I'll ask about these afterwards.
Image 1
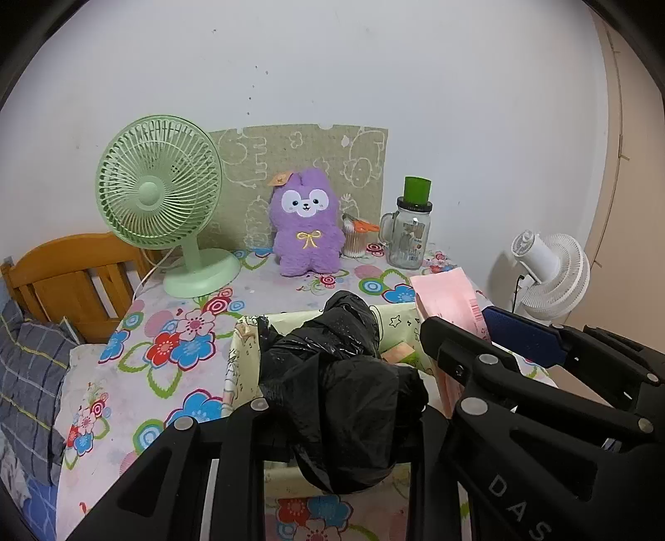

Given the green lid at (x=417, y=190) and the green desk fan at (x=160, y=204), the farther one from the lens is the green lid.
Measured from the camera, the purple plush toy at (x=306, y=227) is 45.7 centimetres away.
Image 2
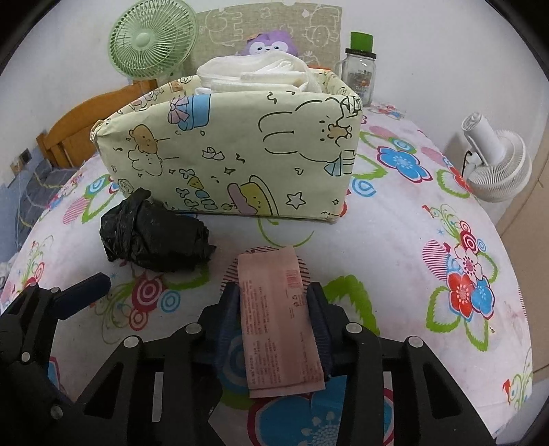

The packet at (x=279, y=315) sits 11.0 centimetres from the camera.
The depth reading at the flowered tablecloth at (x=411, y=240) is 14.9 centimetres.
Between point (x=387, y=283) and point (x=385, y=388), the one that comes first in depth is point (x=385, y=388).
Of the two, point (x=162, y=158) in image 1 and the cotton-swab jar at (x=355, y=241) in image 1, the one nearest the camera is point (x=162, y=158) in image 1.
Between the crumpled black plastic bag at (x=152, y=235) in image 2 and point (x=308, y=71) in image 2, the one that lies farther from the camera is the crumpled black plastic bag at (x=152, y=235) in image 2.
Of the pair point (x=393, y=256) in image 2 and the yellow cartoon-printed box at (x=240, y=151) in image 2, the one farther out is point (x=393, y=256) in image 2.
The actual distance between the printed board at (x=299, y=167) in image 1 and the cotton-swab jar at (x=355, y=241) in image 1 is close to 20.6 centimetres.
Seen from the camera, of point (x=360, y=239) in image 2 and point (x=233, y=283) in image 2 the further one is point (x=360, y=239) in image 2.
